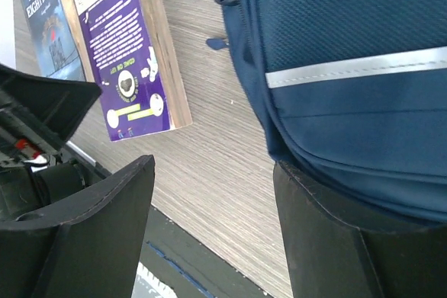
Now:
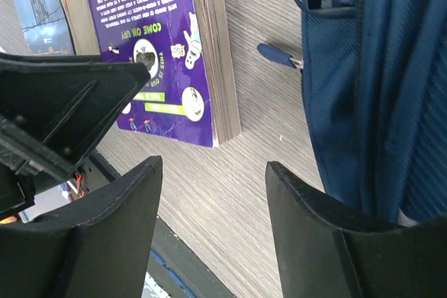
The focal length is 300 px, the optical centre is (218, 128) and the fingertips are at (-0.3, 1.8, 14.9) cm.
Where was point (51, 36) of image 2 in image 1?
[66, 75]
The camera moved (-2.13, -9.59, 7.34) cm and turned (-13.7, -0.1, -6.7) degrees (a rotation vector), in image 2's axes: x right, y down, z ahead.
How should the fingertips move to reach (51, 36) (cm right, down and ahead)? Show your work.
In image 1: (66, 75)
Lens distortion: small
Without the rotation = (66, 75) rotated by (13.7, 0.1, 6.7) degrees = (66, -23)
Shift in y = -23 - 36 = -59 px
Pixels from centre = -23 - 128 = -151 px
Depth = (focal length · move down - pixels from centre · move ahead) / shift = (300 · (-9.59) - (-151) · 7.34) / (-59) = (-2877 - (-1108.34)) / (-59) = -1768.66 / (-59) = 30.0 cm
Right of the camera ≈ -16.9 cm
Down from the camera ≈ -9.4 cm
Offset = (right, down, depth) - fingertips = (-16.9, -9.4, 30.0) - (-0.3, 1.8, 14.9) = (-16.6, -11.2, 15.1) cm
Between the fingers? no
